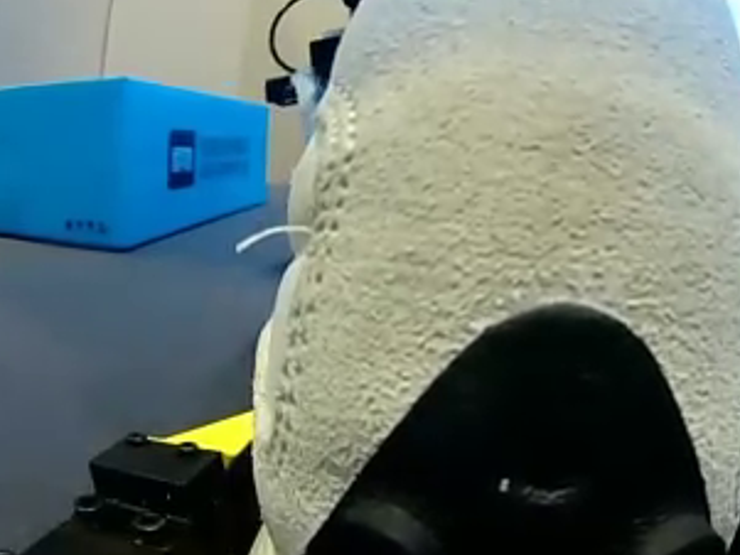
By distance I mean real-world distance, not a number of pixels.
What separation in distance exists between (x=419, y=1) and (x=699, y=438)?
2.62 inches

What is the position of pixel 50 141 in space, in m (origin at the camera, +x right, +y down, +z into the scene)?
(-0.291, -0.107, 0.388)

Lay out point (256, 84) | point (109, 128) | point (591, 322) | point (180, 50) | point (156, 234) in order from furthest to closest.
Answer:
point (256, 84)
point (180, 50)
point (156, 234)
point (109, 128)
point (591, 322)

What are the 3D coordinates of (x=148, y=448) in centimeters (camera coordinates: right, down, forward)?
(-3.9, 2.9, 8.0)

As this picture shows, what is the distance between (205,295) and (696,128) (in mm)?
299

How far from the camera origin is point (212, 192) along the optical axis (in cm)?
56.0

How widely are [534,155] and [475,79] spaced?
1.2cm

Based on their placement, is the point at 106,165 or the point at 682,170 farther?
the point at 106,165

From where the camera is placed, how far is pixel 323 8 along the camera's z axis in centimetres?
243.6

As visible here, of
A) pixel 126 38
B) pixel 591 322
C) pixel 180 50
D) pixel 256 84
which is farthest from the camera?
pixel 256 84

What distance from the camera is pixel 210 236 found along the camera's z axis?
1.603ft

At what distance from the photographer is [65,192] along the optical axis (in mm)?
399

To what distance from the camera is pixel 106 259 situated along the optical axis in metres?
0.384

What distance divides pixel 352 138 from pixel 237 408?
14.7 cm

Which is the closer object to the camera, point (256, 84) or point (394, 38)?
point (394, 38)

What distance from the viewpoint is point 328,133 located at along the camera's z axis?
0.066m

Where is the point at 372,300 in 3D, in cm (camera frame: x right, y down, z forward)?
(0.0, 0.3, 6.1)

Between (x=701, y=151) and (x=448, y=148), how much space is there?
0.105ft

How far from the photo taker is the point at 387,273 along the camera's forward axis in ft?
0.198

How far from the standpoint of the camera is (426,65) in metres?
0.062

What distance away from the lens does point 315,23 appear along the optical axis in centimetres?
246.6
